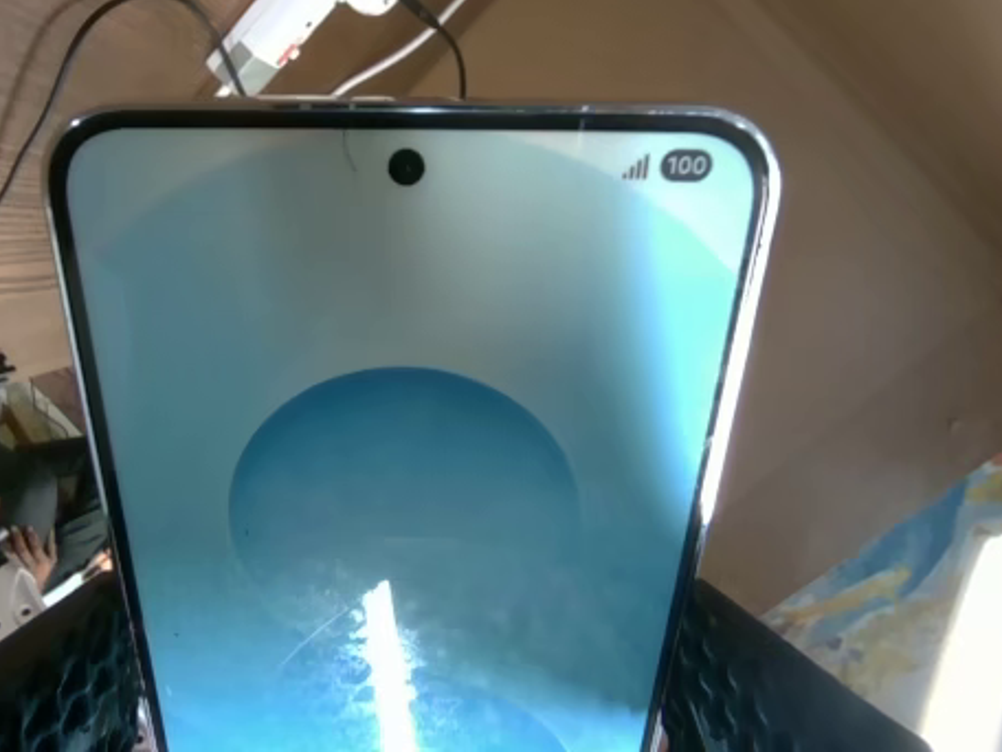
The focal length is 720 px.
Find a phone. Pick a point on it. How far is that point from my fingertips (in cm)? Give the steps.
Where the fingertips would meet: pixel (396, 611), depth ≈ 9.5 cm
Phone: pixel (409, 302), depth ≈ 7.6 cm
Forward = object depth − fingertip depth = 7.6 − 9.5 = -1.9 cm
Right of the fingertips ≈ 0.2 cm
Down from the fingertips ≈ -4.0 cm
Straight-line distance = √(forward² + right² + down²) = √((-1.9)² + 0.2² + (-4.0)²) = 4.4 cm
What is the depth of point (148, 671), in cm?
9.6
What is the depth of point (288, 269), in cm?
7.4
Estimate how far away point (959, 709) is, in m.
2.09
